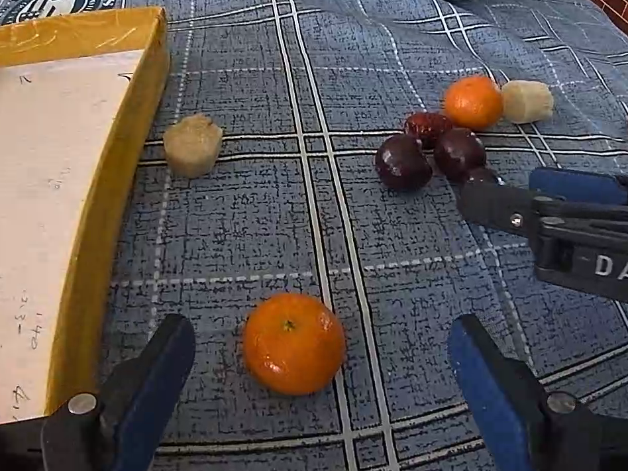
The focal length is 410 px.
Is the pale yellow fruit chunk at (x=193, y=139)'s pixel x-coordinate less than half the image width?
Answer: yes
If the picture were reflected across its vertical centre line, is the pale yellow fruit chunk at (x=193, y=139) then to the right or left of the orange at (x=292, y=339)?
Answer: right
